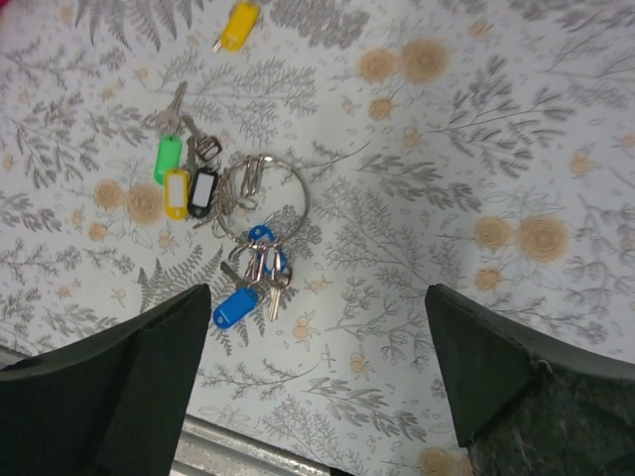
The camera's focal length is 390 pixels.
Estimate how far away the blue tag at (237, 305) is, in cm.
37.4
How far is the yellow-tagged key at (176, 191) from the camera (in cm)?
36.7
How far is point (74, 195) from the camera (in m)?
0.39
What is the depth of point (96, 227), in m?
0.38
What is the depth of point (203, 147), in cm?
36.5
